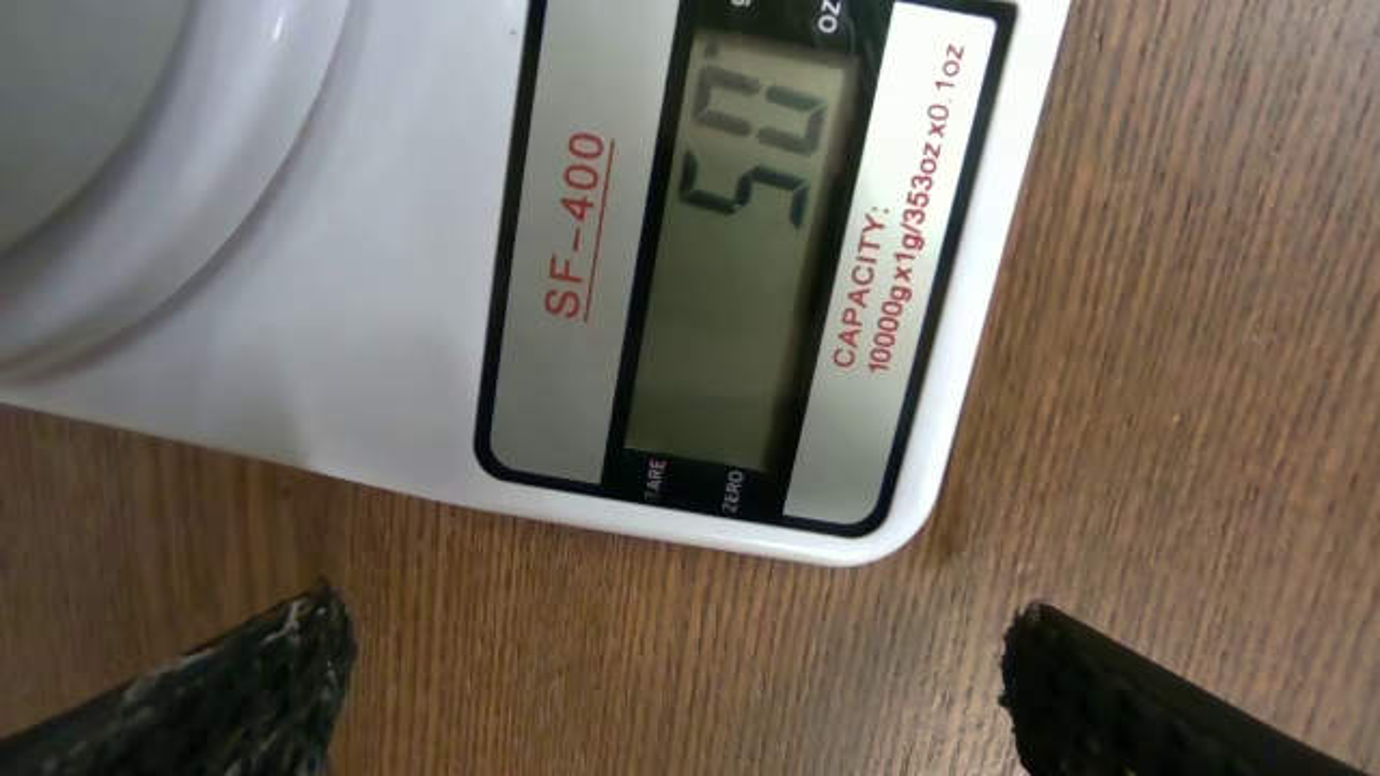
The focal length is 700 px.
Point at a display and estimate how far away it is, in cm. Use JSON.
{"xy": [768, 89], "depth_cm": 8.3}
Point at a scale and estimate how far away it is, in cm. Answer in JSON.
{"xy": [693, 313], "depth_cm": 8.9}
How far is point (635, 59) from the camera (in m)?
0.083
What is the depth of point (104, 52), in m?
0.070
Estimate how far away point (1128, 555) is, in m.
0.107
